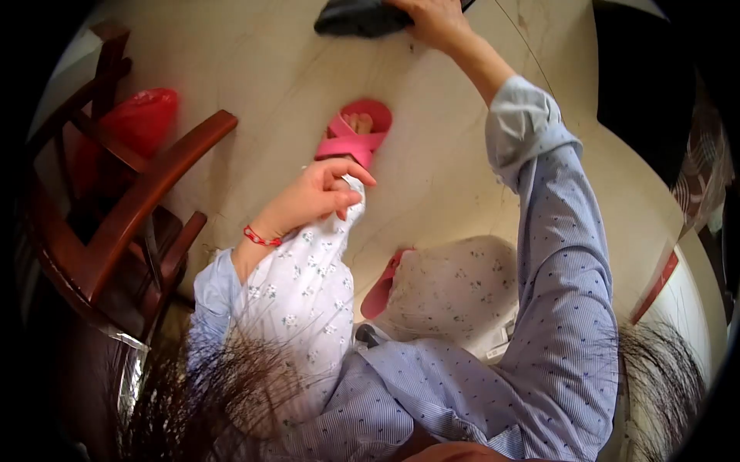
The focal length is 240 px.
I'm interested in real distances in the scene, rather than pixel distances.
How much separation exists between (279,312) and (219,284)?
10.2cm

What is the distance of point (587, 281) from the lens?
128mm

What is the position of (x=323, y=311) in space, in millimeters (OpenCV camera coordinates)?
(-55, 76, 244)

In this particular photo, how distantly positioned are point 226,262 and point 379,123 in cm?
31.7

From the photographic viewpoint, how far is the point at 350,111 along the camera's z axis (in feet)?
1.191

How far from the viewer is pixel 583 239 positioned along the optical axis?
0.139 m

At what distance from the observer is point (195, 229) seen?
0.528 metres

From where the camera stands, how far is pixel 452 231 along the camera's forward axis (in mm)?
597

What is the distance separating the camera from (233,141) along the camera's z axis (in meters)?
0.414

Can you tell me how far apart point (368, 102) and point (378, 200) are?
0.240 metres

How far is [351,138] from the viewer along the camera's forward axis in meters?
0.373

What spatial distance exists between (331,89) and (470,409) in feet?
1.552

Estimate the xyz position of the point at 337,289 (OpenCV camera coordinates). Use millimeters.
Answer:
(-44, 57, 277)

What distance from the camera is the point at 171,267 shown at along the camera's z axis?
0.424 metres

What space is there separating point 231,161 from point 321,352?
18.91 inches

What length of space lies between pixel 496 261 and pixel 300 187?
24.6cm

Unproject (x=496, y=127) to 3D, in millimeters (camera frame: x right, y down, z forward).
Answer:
(122, -115, 198)

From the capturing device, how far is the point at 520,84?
0.574 ft
